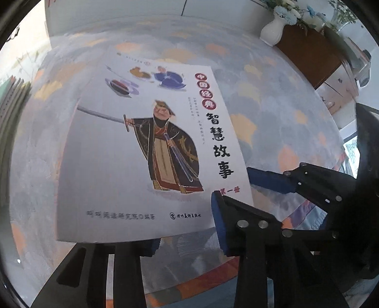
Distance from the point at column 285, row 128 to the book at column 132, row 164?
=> 236 millimetres.
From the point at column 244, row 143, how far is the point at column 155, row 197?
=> 119 millimetres.
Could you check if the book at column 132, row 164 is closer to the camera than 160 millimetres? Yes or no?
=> Yes.
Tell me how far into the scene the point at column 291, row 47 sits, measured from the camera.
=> 467 millimetres.
